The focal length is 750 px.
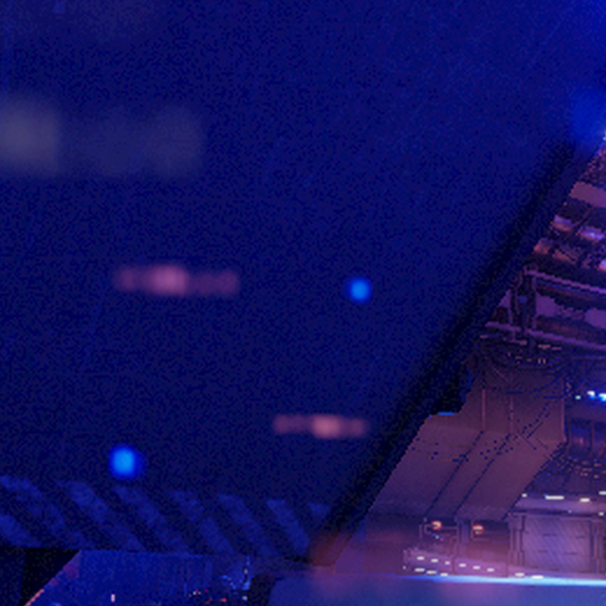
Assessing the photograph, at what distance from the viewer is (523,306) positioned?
27781 mm

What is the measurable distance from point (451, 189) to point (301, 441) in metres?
2.20

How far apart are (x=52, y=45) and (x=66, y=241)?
3.50ft

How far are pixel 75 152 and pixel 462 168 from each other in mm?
2356

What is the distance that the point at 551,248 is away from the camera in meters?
28.1

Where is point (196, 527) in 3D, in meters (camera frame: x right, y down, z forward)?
(-0.88, 1.86, 5.93)

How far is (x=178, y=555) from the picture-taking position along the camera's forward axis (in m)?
52.2

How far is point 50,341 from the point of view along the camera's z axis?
4.56 m

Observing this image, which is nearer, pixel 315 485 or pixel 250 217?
pixel 250 217

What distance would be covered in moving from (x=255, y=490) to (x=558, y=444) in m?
28.1

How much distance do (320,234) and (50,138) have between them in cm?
172

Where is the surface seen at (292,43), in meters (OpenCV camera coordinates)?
(-0.07, -1.34, 4.05)

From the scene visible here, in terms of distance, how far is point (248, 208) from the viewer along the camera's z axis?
14.7ft

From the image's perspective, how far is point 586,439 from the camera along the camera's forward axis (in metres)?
34.9

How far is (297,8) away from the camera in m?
3.96

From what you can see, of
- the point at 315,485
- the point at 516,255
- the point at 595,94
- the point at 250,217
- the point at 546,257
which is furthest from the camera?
the point at 546,257

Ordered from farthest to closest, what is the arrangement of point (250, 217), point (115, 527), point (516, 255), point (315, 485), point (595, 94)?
1. point (315, 485)
2. point (115, 527)
3. point (516, 255)
4. point (595, 94)
5. point (250, 217)

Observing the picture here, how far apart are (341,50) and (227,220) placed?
1.13m

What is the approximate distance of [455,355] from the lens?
18.5 feet

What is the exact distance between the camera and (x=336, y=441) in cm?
587

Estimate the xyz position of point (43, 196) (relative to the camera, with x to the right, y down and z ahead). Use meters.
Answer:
(-1.43, -0.56, 4.06)

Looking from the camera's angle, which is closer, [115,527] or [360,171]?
[360,171]

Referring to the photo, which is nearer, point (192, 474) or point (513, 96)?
point (513, 96)
